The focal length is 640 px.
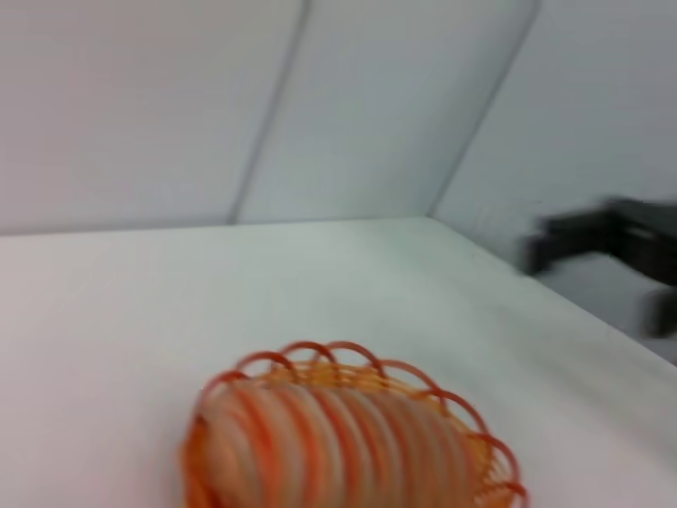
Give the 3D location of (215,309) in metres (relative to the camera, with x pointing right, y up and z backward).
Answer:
(-0.074, -0.033, -0.410)

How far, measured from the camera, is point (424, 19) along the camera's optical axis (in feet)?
1.954

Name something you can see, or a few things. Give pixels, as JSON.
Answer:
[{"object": "bread", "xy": [316, 450]}]

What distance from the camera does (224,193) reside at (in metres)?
0.526

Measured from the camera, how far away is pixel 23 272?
14.25 inches

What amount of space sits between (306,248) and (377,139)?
0.157m

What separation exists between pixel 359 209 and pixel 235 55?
29.1cm

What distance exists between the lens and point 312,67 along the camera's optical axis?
51.7cm

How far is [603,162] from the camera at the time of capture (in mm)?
753

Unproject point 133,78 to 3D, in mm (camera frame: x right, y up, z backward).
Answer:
(-121, 110, -399)

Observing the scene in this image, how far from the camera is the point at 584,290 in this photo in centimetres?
78.6

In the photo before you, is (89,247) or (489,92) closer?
(89,247)

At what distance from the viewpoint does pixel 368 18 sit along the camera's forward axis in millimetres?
532

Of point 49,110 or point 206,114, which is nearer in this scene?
point 49,110

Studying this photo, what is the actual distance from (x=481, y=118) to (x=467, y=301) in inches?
11.90

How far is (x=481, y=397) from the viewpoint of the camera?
0.455m

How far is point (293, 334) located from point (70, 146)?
18.1 cm
